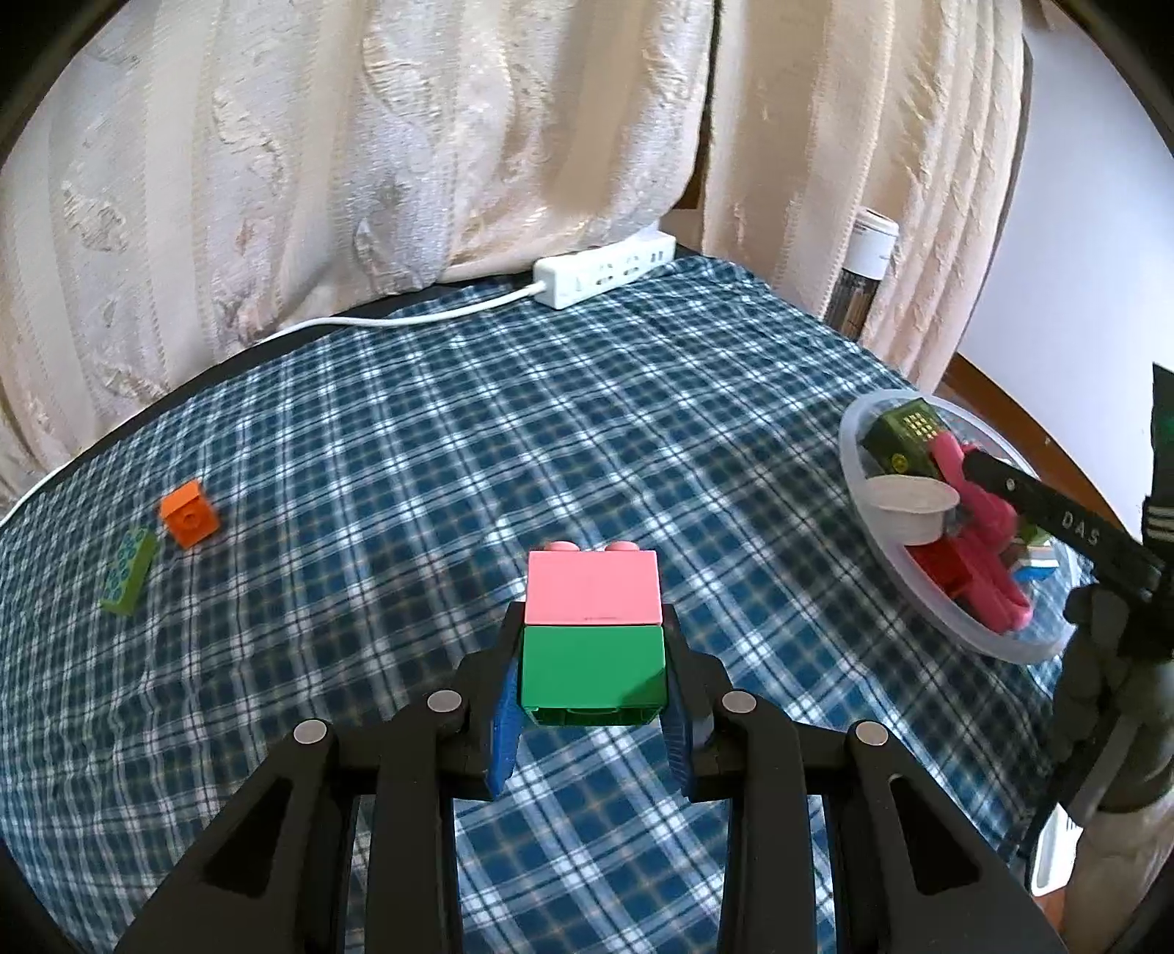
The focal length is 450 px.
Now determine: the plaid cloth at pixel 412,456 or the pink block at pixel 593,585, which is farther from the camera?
the plaid cloth
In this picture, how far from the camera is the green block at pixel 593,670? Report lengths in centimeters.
9.2 centimeters
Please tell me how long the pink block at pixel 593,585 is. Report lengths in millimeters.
31 millimeters
